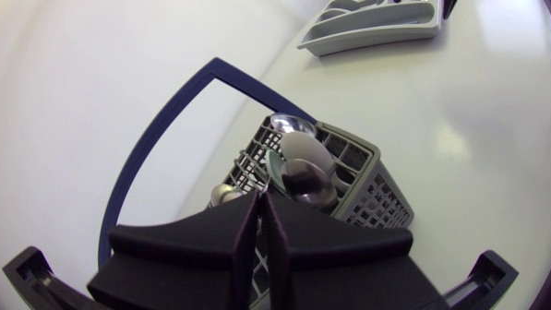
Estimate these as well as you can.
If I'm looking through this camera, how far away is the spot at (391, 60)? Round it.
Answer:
28 cm
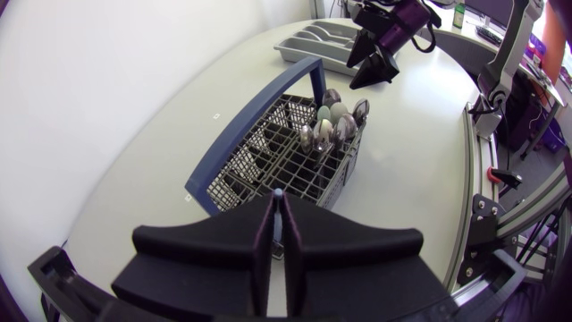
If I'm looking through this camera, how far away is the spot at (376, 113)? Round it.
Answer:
42 cm
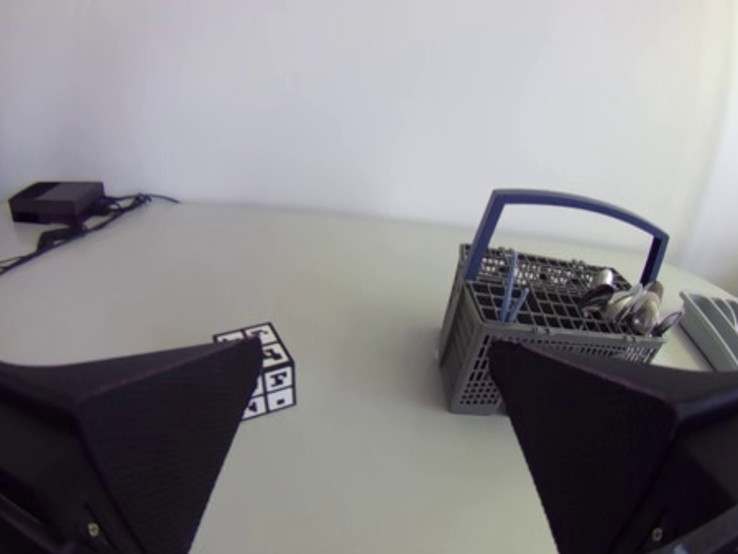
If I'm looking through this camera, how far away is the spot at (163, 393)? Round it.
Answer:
6 cm
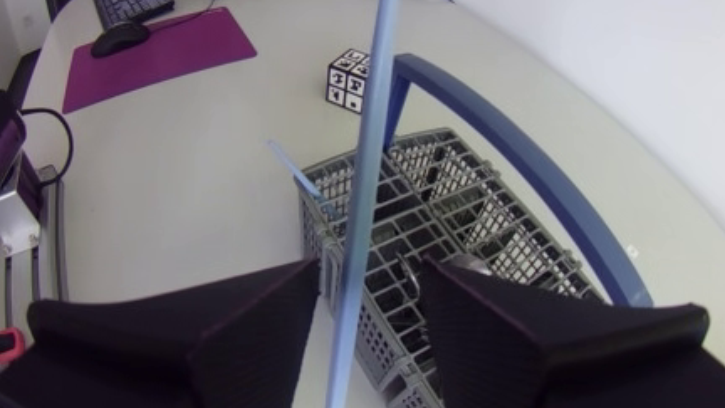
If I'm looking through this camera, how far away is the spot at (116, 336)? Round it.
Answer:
5 cm
